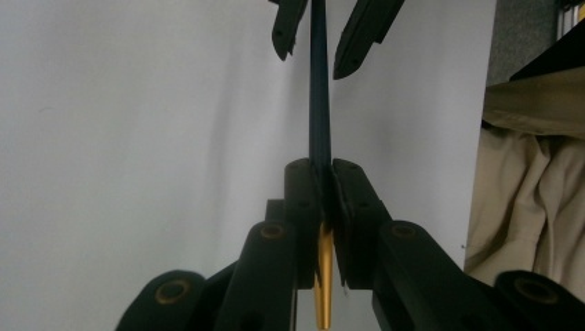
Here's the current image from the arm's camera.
Which of point (209,200) and the thin dark rod at (319,104) is at the greater distance from the camera?
A. point (209,200)
B. the thin dark rod at (319,104)
A
point (516,54) further from lens than point (164,68)
A. Yes
B. No
A
Would you say point (235,31) sits under 10 centimetres away from the camera?
A. No
B. Yes
A
Estimate depth: point (349,43).
A. 11 centimetres
B. 16 centimetres
C. 22 centimetres
D. 8 centimetres
A
Camera-to-point (77,144) range?
A. 8 centimetres
B. 15 centimetres
C. 4 centimetres
D. 2 centimetres
B
